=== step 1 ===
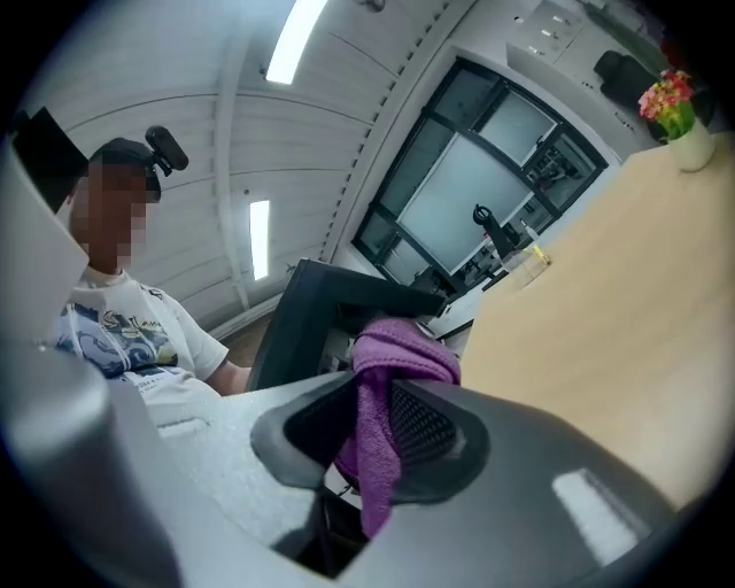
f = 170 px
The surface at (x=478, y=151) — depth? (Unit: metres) 1.55 m, roughly.
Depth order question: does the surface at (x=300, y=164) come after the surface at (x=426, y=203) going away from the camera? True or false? False.
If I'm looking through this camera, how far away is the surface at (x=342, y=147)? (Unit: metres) It's about 1.78 m away.
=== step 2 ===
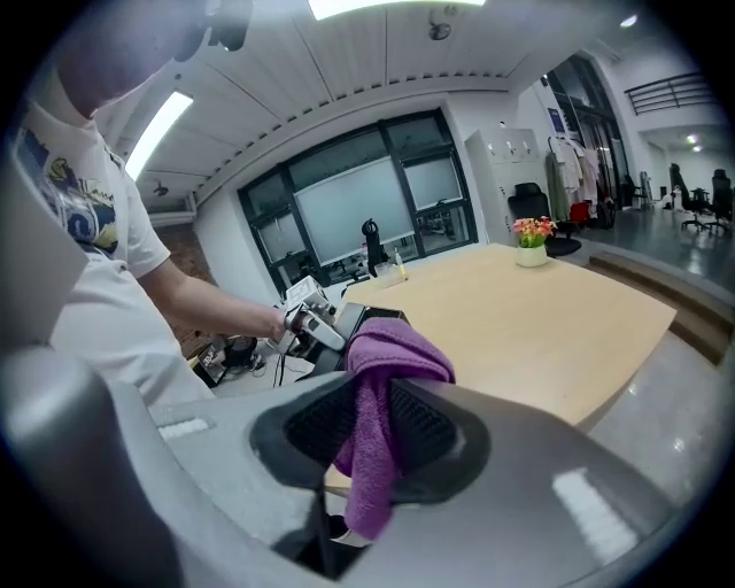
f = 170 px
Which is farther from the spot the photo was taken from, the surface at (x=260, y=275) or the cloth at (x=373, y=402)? The surface at (x=260, y=275) lies farther out.
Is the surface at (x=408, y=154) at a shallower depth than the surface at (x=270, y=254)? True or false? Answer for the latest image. True.
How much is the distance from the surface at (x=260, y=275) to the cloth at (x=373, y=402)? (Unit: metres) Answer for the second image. Somewhere around 3.00 m.
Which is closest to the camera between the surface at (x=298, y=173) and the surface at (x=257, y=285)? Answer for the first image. The surface at (x=298, y=173) is nearer the lens.
